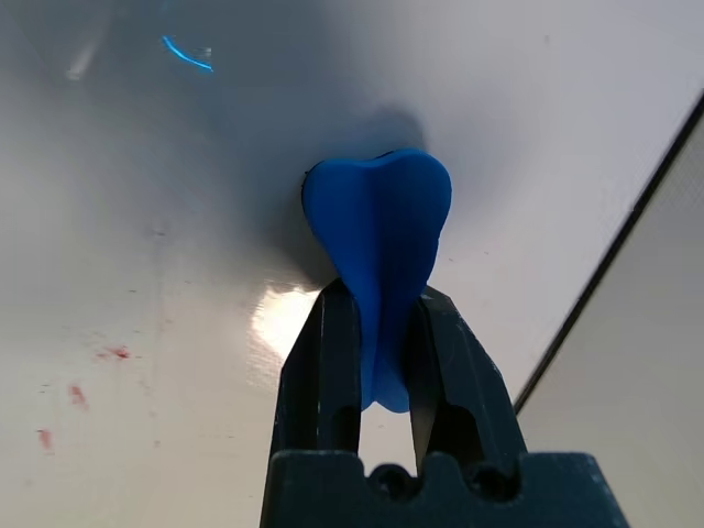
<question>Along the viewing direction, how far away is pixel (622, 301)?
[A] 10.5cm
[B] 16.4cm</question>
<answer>[B] 16.4cm</answer>
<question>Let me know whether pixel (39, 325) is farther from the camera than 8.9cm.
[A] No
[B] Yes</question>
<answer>[B] Yes</answer>
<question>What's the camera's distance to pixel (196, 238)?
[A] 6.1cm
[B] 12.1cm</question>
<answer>[B] 12.1cm</answer>
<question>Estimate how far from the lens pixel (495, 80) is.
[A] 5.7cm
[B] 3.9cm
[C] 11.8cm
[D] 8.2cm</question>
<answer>[C] 11.8cm</answer>
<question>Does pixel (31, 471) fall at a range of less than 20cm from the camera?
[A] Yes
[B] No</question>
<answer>[A] Yes</answer>
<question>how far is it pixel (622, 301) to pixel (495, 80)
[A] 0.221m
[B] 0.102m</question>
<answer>[B] 0.102m</answer>
